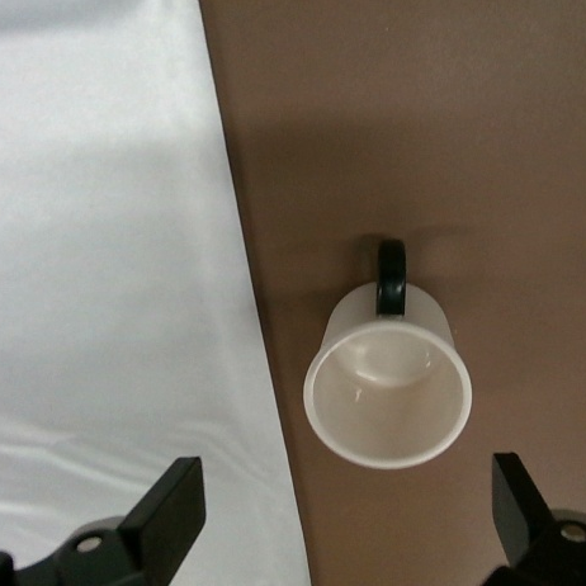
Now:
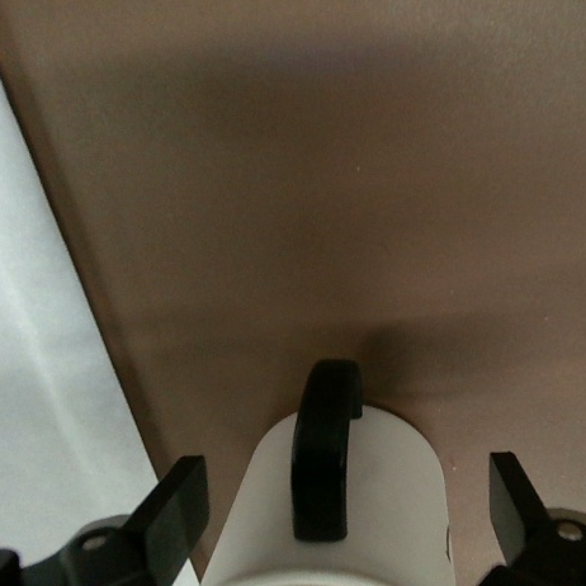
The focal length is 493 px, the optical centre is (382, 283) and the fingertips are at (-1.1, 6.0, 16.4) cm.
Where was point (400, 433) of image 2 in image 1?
[428, 300]
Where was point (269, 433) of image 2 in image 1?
[343, 299]
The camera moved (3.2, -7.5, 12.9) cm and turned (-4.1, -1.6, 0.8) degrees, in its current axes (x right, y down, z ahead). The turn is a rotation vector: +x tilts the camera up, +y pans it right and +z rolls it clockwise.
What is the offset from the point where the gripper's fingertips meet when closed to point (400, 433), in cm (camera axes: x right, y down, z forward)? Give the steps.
Same point in image 1: (428, 300)
Lens distortion: small
Corrected for the turn = (428, 300) rotated by (4.1, 1.6, -0.8) degrees = (442, 264)
Disparity in y = 264 - 433 = -169 px
Pixels from centre = 264 - 283 = -19 px
Depth = (focal length * move down - pixels from centre * move ahead) / disparity = (493 * (-7.5) - (-19) * 12.9) / (-169) = (-3697.5 - (-245.1)) / (-169) = -3452.4 / (-169) = 20.4 cm
Right of the camera = (x - centre x) * depth / focal length = (400 - 382) * 20.4 / 493 = 0.7 cm
Down from the camera = (y - centre y) * depth / focal length = (433 - 283) * 20.4 / 493 = 6.2 cm
Offset = (right, down, depth) - fingertips = (0.7, 6.2, 20.4) - (-1.1, 6.0, 16.4) = (1.8, 0.2, 4.0) cm
Between the fingers? no
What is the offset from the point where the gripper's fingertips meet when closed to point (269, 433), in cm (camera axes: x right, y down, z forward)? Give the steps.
Same point in image 1: (343, 299)
Lens distortion: small
Corrected for the turn = (343, 299) rotated by (4.1, 1.6, -0.8) degrees = (357, 264)
Disparity in y = 264 - 433 = -169 px
Pixels from centre = 264 - 283 = -19 px
Depth = (focal length * move down - pixels from centre * move ahead) / disparity = (493 * (-7.5) - (-19) * 12.9) / (-169) = (-3697.5 - (-245.1)) / (-169) = -3452.4 / (-169) = 20.4 cm
Right of the camera = (x - centre x) * depth / focal length = (269 - 382) * 20.4 / 493 = -4.7 cm
Down from the camera = (y - centre y) * depth / focal length = (433 - 283) * 20.4 / 493 = 6.2 cm
Offset = (right, down, depth) - fingertips = (-4.7, 6.2, 20.4) - (-1.1, 6.0, 16.4) = (-3.6, 0.2, 4.0) cm
Between the fingers? no
